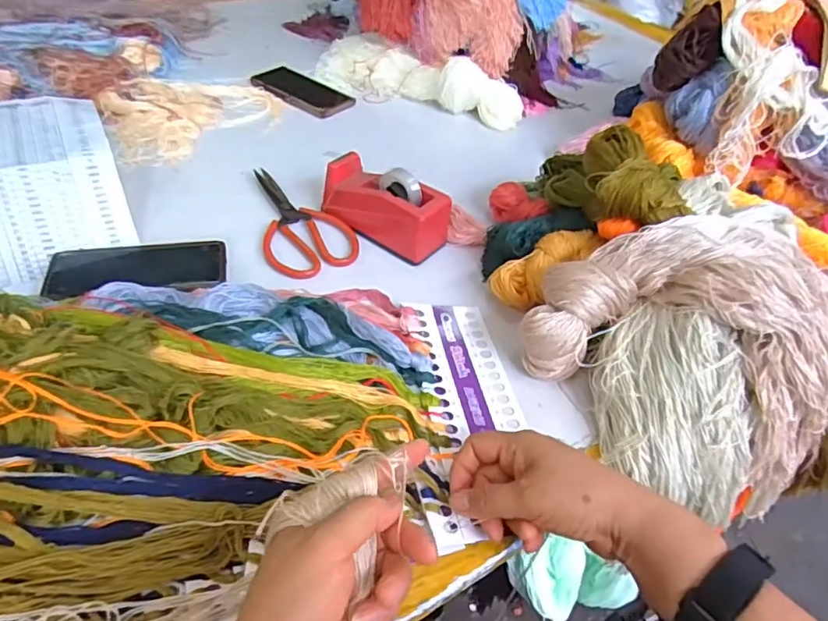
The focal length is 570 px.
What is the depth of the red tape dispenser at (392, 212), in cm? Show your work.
Endpoints: (325, 177), (447, 238)
True size ≈ 15.5 cm
Apparent size = √((447 - 325)² + (238 - 177)²) = 136 px
Distance = focal length × true size / apparent size = 570 × 15.5 / 136 = 65.0 cm
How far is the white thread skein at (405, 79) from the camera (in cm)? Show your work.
Endpoints: (319, 57), (523, 107)
True size ≈ 33.7 cm
Apparent size = √((523 - 319)² + (107 - 57)²) = 210 px
Distance = focal length × true size / apparent size = 570 × 33.7 / 210 = 91.5 cm
